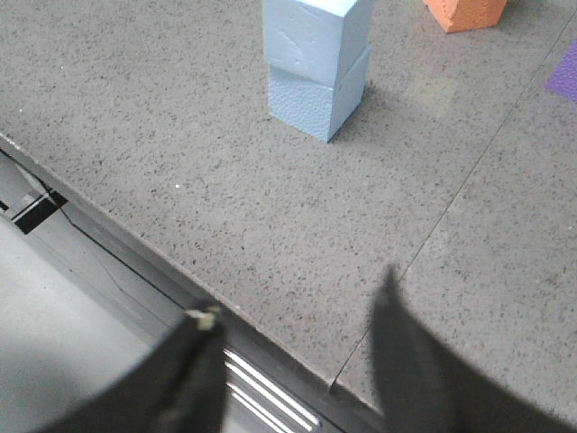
In the depth comparison of the spot at column 416, row 280 and the spot at column 519, row 31, the closer one is the spot at column 416, row 280.
The straight-line distance between the spot at column 416, row 280 and the spot at column 519, row 31 is 32.3 centimeters.
The distance separating the spot at column 40, row 83 and the spot at column 23, row 105 is roughly 2.8 centimeters.
From the lens, the spot at column 535, row 216 is about 34.1 centimeters away.
The depth of the spot at column 23, row 105 is 39.0 centimeters.
